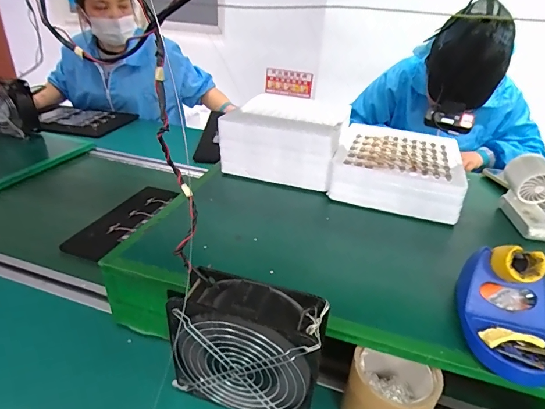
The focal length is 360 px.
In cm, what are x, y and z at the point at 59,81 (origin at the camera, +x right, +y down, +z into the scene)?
(-85.1, -48.9, 143.8)

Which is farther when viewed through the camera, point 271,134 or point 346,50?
point 346,50

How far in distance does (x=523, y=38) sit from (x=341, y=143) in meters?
1.41

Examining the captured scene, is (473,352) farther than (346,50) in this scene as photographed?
No

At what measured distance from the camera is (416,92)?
917mm

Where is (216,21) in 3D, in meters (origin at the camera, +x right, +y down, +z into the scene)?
(-0.260, -0.844, 1.659)

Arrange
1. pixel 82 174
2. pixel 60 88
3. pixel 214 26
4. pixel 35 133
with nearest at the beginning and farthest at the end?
1. pixel 82 174
2. pixel 35 133
3. pixel 60 88
4. pixel 214 26

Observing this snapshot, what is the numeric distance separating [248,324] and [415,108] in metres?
0.81

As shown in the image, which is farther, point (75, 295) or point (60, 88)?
point (60, 88)

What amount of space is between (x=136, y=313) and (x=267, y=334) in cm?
21.5

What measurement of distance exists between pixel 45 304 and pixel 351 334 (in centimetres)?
44.7

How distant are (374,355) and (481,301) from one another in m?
0.13

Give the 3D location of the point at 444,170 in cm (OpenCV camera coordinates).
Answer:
(27.6, -5.5, 57.7)

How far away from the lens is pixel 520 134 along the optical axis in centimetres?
94.5

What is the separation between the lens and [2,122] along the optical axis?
3.351 ft

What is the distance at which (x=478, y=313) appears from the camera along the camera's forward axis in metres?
0.37

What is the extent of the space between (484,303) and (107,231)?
592 mm

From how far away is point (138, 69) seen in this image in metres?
1.21

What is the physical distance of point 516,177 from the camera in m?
0.58

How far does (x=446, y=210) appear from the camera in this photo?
535mm

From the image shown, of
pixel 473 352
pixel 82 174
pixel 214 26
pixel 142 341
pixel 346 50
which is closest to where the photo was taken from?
pixel 473 352

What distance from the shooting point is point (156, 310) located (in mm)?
442

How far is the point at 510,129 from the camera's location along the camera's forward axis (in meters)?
0.94
